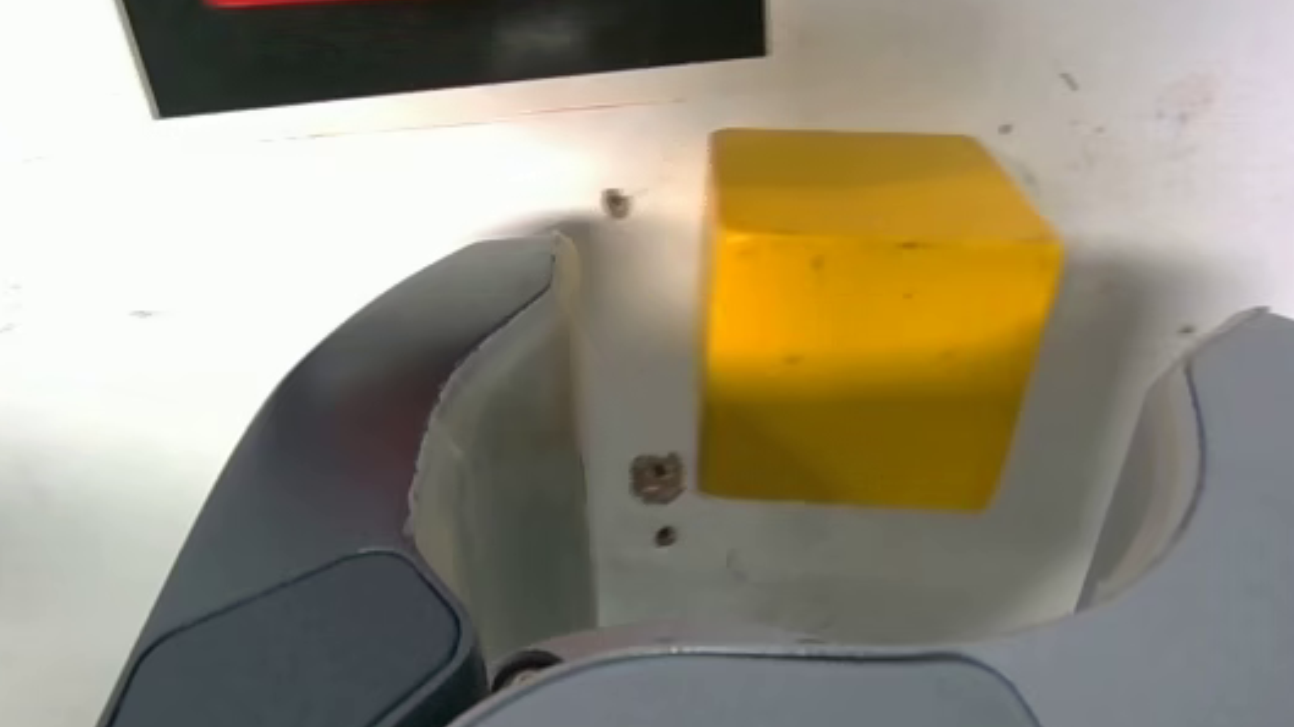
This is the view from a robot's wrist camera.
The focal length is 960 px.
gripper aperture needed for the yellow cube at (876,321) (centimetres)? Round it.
The real width of the yellow cube at (876,321) is roughly 4 centimetres.

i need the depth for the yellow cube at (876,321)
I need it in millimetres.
From the viewpoint of this photo, the yellow cube at (876,321) is 115 millimetres away.

